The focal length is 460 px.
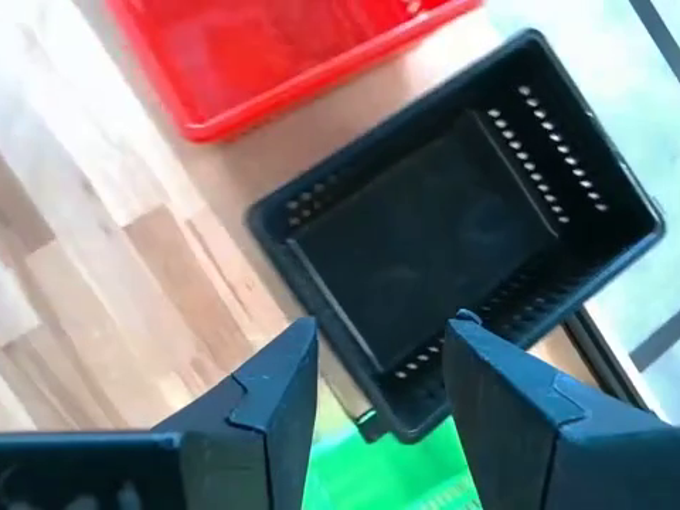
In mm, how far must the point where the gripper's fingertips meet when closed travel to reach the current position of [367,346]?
138

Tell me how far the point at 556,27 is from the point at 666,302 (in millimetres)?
942

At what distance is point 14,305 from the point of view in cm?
35.0

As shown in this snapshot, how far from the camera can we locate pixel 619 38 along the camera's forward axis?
150.2 cm

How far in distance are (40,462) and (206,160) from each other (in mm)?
221

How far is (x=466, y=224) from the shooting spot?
10.06 inches

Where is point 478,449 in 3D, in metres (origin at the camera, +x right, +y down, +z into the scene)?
(0.026, 0.036, 0.084)

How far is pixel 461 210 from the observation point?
0.255m

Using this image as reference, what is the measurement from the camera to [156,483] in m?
0.035

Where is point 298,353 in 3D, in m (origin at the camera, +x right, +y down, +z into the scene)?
(-0.007, 0.018, 0.082)

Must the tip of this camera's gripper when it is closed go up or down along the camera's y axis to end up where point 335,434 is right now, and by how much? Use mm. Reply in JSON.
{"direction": "down", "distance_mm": 133}

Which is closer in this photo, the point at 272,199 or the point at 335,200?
the point at 272,199

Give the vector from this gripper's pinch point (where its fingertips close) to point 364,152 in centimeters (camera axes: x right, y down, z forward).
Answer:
(0.0, -6.3, 9.1)

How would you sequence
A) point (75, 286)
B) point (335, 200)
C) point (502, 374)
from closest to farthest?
point (502, 374) → point (335, 200) → point (75, 286)

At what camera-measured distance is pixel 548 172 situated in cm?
24.1

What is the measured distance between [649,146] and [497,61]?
1604 millimetres

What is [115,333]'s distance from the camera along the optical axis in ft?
1.190

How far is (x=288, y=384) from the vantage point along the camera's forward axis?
0.228 ft

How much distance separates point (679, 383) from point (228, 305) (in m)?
1.556

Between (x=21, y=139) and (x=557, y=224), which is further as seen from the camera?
(x=21, y=139)

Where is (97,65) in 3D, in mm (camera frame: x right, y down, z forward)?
(-201, -157, 378)

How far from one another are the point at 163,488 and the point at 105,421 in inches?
14.96

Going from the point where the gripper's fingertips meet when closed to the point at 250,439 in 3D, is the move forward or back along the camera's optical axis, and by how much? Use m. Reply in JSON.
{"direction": "back", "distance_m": 0.056}

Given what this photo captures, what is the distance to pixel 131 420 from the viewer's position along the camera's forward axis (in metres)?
0.360

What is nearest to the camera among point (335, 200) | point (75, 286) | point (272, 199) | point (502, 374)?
point (502, 374)

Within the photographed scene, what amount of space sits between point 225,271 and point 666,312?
60.08 inches
